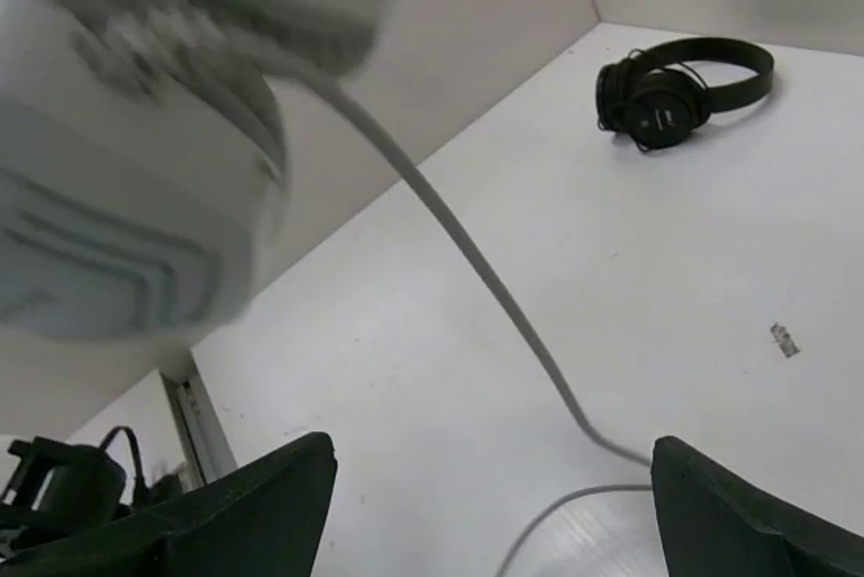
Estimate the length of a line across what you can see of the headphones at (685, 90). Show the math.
True span ≈ 17.0 cm
Endpoints: (598, 112), (774, 68)
Apparent span = √((774 − 598)² + (112 − 68)²) = 181 px
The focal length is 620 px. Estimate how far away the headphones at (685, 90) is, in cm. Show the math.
Depth = focal length × true span ÷ apparent span = 620 × 17.0 ÷ 181 = 58.2 cm
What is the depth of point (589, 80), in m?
0.76
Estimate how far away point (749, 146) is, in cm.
56.5
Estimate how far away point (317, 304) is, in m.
0.69
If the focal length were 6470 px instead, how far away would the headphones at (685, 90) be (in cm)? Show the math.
Depth = focal length × true span ÷ apparent span = 6470 × 17.0 ÷ 181 = 607.7 cm
